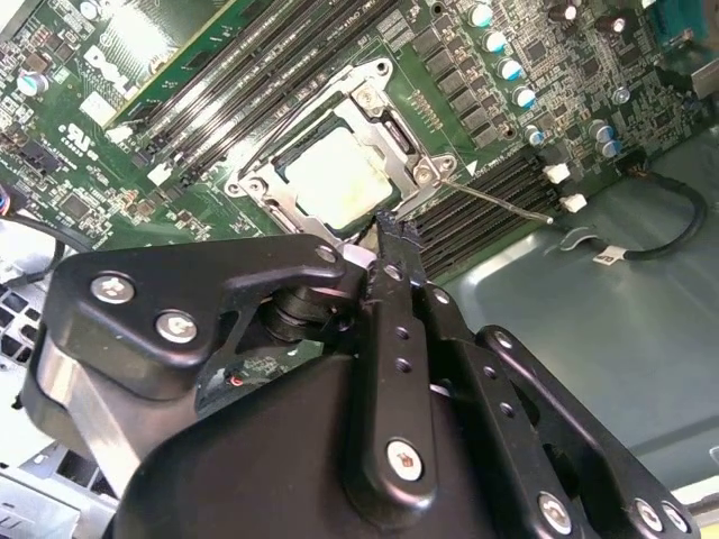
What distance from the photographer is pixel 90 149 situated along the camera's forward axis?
0.216 m

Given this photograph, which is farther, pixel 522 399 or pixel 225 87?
pixel 225 87

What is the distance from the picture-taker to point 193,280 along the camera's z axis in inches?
3.17

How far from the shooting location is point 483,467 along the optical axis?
0.241ft

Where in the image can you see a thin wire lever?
[500,202]

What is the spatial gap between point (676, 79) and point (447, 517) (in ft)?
0.698

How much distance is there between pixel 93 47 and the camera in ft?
0.628

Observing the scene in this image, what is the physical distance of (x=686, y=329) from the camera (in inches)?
6.39

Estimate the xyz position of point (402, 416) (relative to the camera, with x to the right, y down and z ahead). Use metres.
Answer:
(0.007, 0.023, 0.070)

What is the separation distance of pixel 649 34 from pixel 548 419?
184 millimetres

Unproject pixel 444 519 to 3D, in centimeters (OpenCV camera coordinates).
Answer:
(1.3, 3.6, 6.4)

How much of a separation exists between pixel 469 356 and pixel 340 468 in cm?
4.1

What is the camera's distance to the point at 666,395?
15.2 cm

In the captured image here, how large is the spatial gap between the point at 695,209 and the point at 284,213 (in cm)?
18.4

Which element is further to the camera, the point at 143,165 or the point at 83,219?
the point at 83,219

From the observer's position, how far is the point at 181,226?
24.0cm

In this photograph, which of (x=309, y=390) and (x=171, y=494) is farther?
(x=309, y=390)

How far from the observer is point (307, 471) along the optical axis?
2.44 inches
